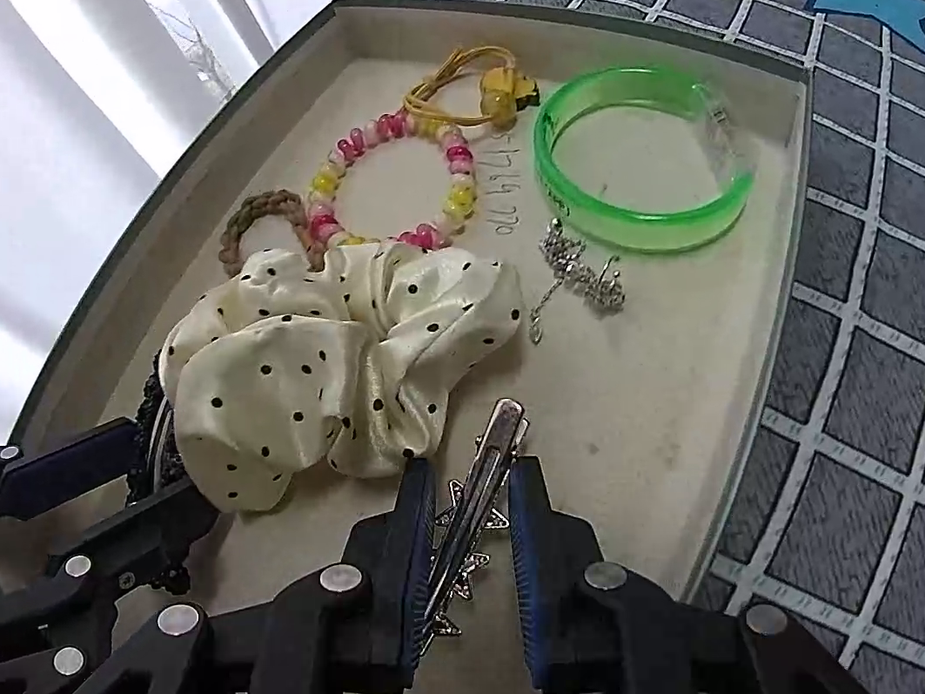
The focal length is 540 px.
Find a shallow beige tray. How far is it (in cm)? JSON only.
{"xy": [644, 405], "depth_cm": 14.0}
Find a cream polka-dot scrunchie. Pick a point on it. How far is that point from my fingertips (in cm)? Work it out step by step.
Where the fingertips would meet: at (471, 489), depth: about 12.9 cm
Cream polka-dot scrunchie: at (291, 369), depth: about 12.3 cm
Ahead = object depth - fingertip depth = 12.3 - 12.9 = -0.6 cm
Right of the fingertips: about -4.3 cm
Down from the fingertips: about -3.0 cm
Distance = sqrt(ahead^2 + right^2 + down^2) = sqrt((-0.6)^2 + (-4.3)^2 + (-3.0)^2) = 5.3 cm
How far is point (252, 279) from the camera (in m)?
0.14
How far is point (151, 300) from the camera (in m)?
0.19
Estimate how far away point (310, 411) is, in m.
0.13
